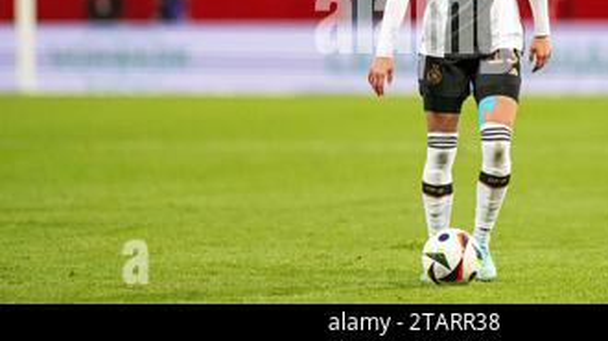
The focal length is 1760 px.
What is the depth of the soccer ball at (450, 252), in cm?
941.4
